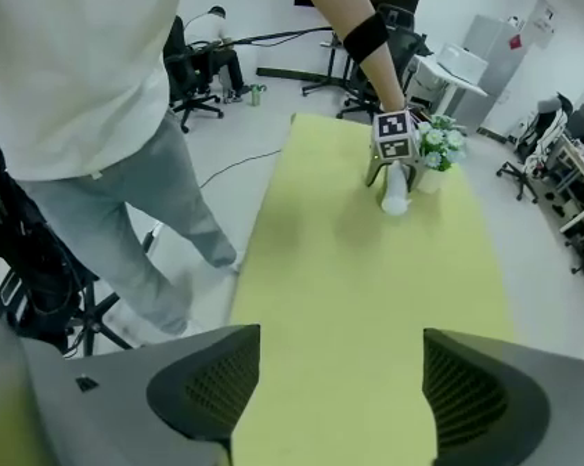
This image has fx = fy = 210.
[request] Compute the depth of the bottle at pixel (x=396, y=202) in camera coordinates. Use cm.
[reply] 42.4 centimetres.
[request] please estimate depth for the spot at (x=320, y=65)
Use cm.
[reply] 240.7 centimetres.
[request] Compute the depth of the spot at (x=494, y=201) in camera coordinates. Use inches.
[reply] 56.8 inches.
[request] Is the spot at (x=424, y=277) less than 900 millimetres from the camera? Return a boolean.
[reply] True
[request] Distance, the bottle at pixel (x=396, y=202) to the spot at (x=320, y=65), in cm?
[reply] 298.2 centimetres.
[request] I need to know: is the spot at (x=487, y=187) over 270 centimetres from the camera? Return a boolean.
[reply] False
